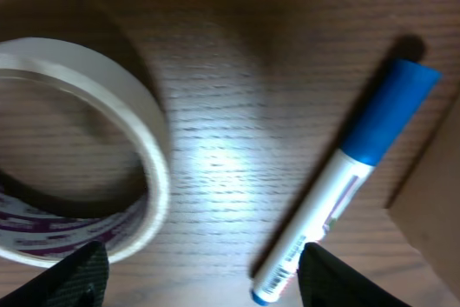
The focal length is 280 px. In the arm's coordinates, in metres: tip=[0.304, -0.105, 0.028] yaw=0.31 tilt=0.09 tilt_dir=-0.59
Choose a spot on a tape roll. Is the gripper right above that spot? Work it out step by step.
Tape roll: pixel (29, 236)
Spot straight below the gripper: (194, 185)
Error right in the picture ≈ -0.073 m
Error up in the picture ≈ -0.015 m
Picture right, in the arm's axes = (cos(yaw), sin(yaw)) = (cos(0.31), sin(0.31)) = (0.952, 0.305)
Picture up, in the arm's axes = (-sin(yaw), cos(yaw)) = (-0.305, 0.952)
Move = error right * picture right + error up * picture up = -0.073 * (0.952, 0.305) + (-0.015) * (-0.305, 0.952) = (-0.065, -0.037) m
New position = tip + move = (0.304, -0.105) + (-0.065, -0.037) = (0.239, -0.142) m
Distance to move = sqrt((-0.065)^2 + (-0.037)^2) = 0.075 m
Lined up (within 0.02 m)? 0.075 >= 0.02, so no
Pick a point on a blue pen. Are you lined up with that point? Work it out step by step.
Blue pen: pixel (411, 78)
Spot straight below the gripper: (194, 185)
Error right in the picture ≈ 0.073 m
Error up in the picture ≈ 0.053 m
Picture right, in the arm's axes = (cos(yaw), sin(yaw)) = (cos(0.31), sin(0.31)) = (0.952, 0.305)
Picture up, in the arm's axes = (-sin(yaw), cos(yaw)) = (-0.305, 0.952)
Move = error right * picture right + error up * picture up = 0.073 * (0.952, 0.305) + 0.053 * (-0.305, 0.952) = (0.053, 0.073) m
New position = tip + move = (0.304, -0.105) + (0.053, 0.073) = (0.357, -0.032) m
Distance to move = sqrt(0.053^2 + 0.073^2) = 0.090 m
Lined up (within 0.02 m)? 0.090 >= 0.02, so no
